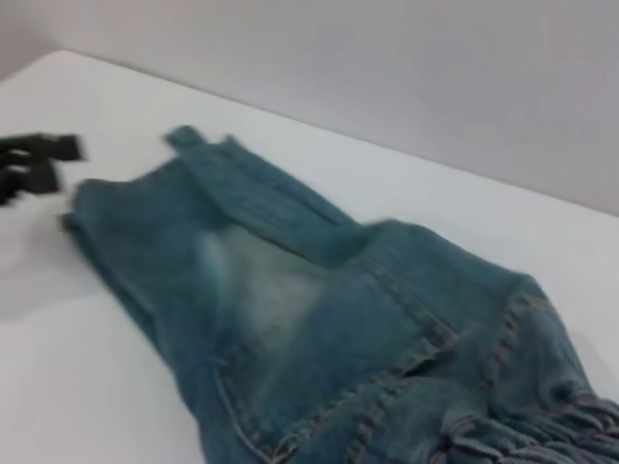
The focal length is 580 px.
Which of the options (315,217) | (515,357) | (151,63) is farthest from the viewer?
(151,63)

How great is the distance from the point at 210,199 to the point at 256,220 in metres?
0.061

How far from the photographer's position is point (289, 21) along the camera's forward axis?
488mm

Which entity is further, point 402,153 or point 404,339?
point 402,153

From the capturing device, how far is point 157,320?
17.18 inches

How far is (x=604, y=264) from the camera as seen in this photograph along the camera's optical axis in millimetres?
386

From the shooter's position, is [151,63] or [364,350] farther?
[151,63]

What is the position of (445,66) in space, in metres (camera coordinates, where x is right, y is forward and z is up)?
(0.092, 0.419, 0.119)

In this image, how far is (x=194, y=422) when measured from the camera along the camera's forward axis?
14.73 inches

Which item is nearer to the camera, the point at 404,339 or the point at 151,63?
the point at 404,339

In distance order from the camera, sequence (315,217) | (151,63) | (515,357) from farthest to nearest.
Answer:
(151,63) > (315,217) > (515,357)

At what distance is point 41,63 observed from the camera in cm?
82.8

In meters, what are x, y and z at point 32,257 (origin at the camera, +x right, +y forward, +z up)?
(-0.255, 0.531, -0.022)

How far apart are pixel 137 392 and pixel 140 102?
39.3 cm

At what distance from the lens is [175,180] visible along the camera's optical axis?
55.8 cm

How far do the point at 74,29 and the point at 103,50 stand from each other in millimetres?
46

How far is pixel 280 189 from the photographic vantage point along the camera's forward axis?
508mm

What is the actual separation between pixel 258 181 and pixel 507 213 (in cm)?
21.4

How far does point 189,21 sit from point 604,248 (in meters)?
0.430

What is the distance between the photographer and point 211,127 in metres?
0.613

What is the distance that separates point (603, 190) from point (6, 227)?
526 mm

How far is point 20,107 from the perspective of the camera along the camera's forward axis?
746 millimetres

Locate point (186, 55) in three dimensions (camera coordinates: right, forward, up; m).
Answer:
(-0.140, 0.634, 0.192)
